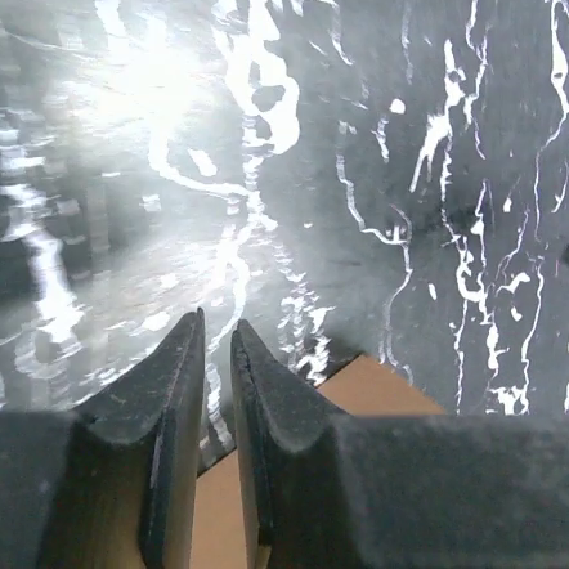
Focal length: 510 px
Query: how much to nudge the hand left or right for the cardboard at pixel <364, 388>
Result: 6.7 centimeters right
Query: Forward gap along the gripper's pointing direction between gripper tips and the cardboard at pixel <364, 388>?
Result: about 2.4 centimeters
